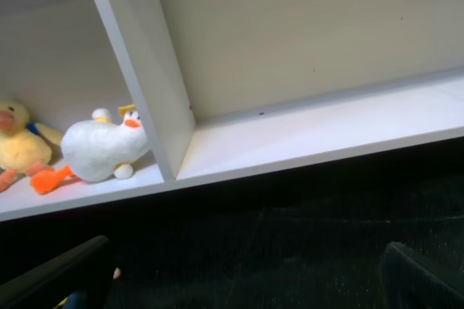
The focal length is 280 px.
Prompt: To centre the white duck plush at (103, 145), which direction would be productive to pan, right or left?
Response: left

Prompt: To put a marker next to the yellow duck plush at (19, 146) on the side farthest from the white duck plush at (103, 145), should it go on the left or right of the yellow duck plush at (19, 146) in the photo?
Response: left

Prompt: Would tapping the yellow duck plush at (19, 146) from the right move it closer to the middle of the image?
Response: no

